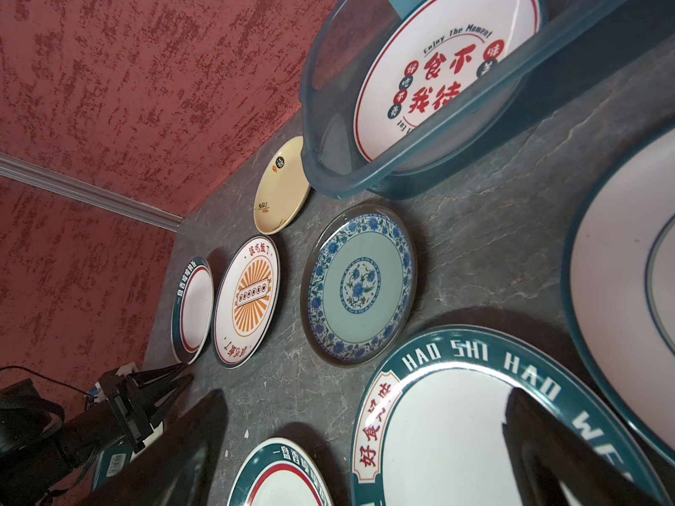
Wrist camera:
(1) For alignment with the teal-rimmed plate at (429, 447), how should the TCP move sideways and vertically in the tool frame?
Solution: right 0.050 m / down 0.120 m
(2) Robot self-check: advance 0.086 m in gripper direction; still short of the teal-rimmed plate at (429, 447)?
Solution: no
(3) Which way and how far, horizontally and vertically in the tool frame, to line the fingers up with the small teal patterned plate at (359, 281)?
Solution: right 0.001 m / down 0.074 m
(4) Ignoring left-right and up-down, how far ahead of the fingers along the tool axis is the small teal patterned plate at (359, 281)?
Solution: 0.182 m
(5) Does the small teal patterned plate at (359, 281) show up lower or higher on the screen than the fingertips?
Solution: higher
